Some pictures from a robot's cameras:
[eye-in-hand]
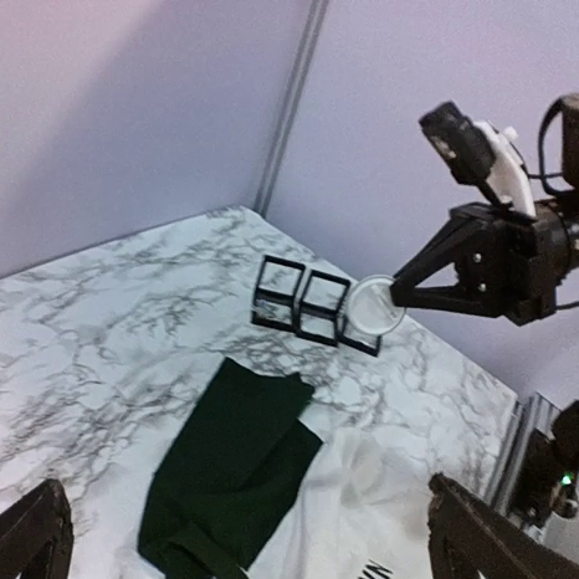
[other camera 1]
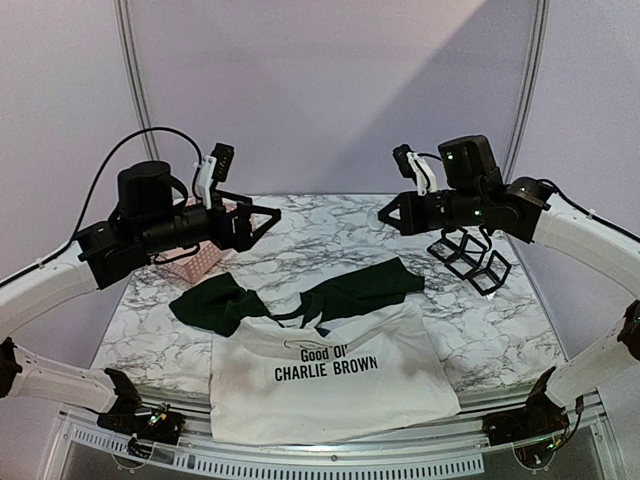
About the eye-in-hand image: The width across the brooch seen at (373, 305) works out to 32mm.
